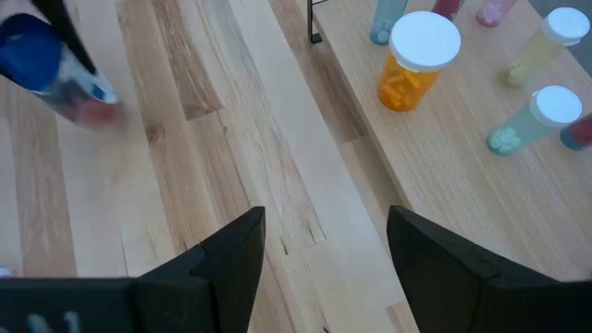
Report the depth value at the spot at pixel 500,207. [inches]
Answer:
8.8 inches
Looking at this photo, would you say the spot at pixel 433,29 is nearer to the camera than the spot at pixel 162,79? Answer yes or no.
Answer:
yes
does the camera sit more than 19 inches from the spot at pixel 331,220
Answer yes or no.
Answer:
no
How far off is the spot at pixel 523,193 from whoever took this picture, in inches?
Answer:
8.9 inches
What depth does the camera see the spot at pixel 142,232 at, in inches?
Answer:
10.8 inches
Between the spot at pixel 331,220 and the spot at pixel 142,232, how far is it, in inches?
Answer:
6.9 inches
